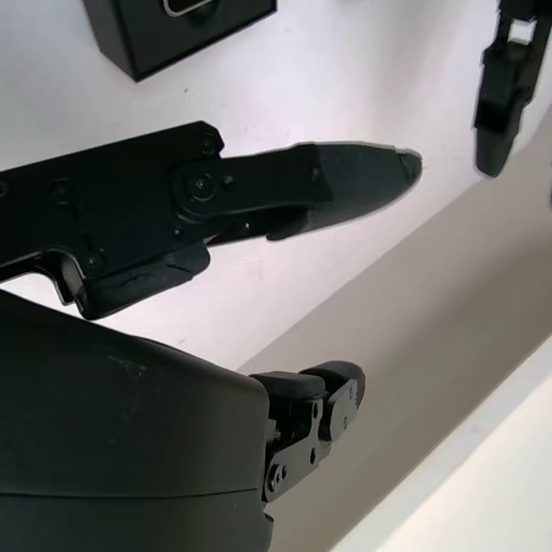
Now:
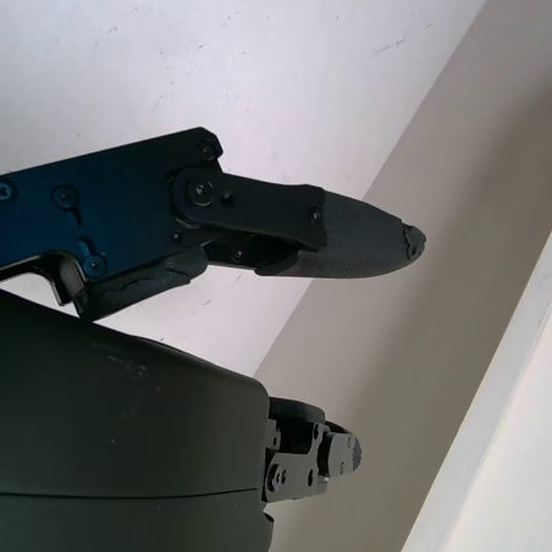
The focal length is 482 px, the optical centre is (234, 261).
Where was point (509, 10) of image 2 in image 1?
[544, 156]
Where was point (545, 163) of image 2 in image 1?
[523, 308]
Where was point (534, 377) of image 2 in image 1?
[431, 511]
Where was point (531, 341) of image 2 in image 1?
[437, 484]
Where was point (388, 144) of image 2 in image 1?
[379, 250]
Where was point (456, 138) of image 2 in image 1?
[451, 254]
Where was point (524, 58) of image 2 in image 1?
[542, 204]
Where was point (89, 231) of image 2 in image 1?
on the gripper
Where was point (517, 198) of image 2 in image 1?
[485, 331]
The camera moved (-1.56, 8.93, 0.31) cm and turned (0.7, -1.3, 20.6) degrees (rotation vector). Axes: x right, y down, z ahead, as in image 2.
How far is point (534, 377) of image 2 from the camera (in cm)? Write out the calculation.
Match in image 1: (431, 511)
Lens distortion: small
With the camera's turn undone = (431, 511) rotated by (-0.7, 1.3, -20.6) degrees = (523, 432)
Disparity in y = 432 - 377 = 55 px
Pixels from centre = 432 - 261 = 171 px
Depth = (focal length * move down - pixels from centre * move ahead) / disparity = (482 * 8.93 - 171 * 0.31) / 55 = (4304.26 - 53.01) / 55 = 4251.25 / 55 = 77.3 cm
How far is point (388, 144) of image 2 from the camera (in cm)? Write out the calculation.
Match in image 1: (379, 250)
Lens distortion: small
With the camera's turn undone = (379, 250) rotated by (-0.7, 1.3, -20.6) degrees = (378, 203)
Disparity in y = 203 - 144 = 59 px
Pixels from centre = 203 - 261 = -58 px
Depth = (focal length * move down - pixels from centre * move ahead) / disparity = (482 * 8.93 - (-58) * 0.31) / 59 = (4304.26 - (-17.98)) / 59 = 4322.24 / 59 = 73.3 cm
